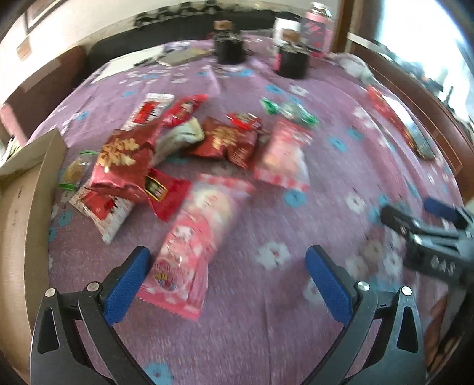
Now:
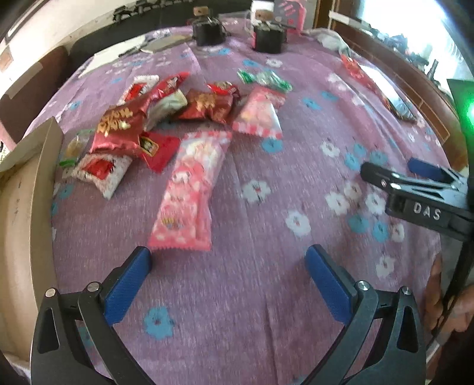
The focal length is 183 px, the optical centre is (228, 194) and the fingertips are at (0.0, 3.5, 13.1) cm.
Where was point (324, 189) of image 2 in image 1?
[345, 250]
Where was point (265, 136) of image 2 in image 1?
[290, 187]
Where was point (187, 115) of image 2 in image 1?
[202, 153]
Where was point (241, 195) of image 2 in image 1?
[257, 259]
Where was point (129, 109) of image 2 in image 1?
[135, 140]
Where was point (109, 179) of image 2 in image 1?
[109, 220]
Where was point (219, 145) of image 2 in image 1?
[235, 199]
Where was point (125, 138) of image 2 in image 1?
[128, 178]
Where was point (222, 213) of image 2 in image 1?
[233, 278]
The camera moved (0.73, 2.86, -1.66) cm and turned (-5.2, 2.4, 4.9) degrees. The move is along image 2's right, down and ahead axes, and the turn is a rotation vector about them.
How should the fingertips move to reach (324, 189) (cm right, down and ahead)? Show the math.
Same point in image 1: (345, 250)
Lens distortion: too large to triangulate
Depth ≈ 13.2 cm
Right of the camera ≈ 7.7 cm
Down from the camera ≈ -0.4 cm
From the fingertips = (right, down, depth) - fingertips = (7.7, -0.4, 13.2) - (0.0, 3.5, 13.1) = (7.7, -3.9, 0.1) cm
If I closed now, would that point be between the fingertips? no
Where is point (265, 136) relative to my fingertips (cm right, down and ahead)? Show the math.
Same point in image 1: (290, 187)
Lens distortion: too large to triangulate
Depth ≈ 14.7 cm
Right of the camera ≈ 3.1 cm
Down from the camera ≈ -4.9 cm
From the fingertips = (right, down, depth) - fingertips = (3.1, -4.9, 14.7) - (0.0, 3.5, 13.1) = (3.1, -8.4, 1.6) cm
If I closed now, would that point be between the fingertips? no
